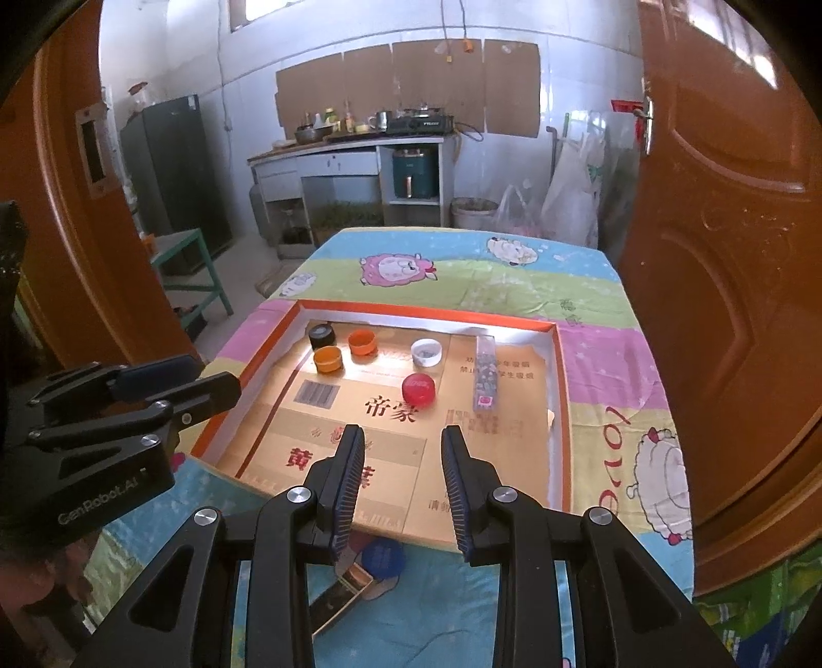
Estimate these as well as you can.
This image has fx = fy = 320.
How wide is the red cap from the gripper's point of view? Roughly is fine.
3cm
